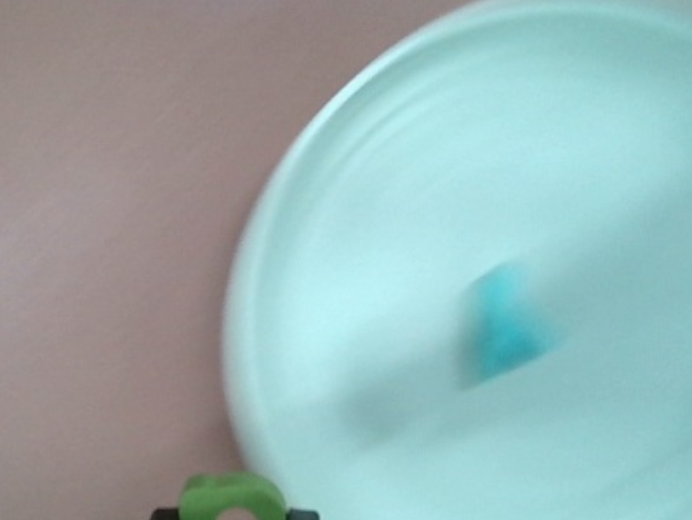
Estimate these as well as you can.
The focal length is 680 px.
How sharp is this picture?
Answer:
Blurry, with visible motion smear
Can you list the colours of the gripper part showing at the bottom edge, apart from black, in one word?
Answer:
Green
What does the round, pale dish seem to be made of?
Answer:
It looks like smooth plastic, though the blur makes it hard to be certain.
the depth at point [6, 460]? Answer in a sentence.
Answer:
The distance between the camera and point [6, 460] comes out to 223 mm.
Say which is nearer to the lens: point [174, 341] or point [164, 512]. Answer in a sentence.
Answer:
When point [174, 341] and point [164, 512] are compared by distance to the camera, the closer is point [164, 512].
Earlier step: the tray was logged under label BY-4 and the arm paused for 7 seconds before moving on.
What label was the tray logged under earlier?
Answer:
The tray was logged under label BY-4.
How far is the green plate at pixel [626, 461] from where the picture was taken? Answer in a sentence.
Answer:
From the viewpoint of this photo, the green plate at pixel [626, 461] is 233 mm away.
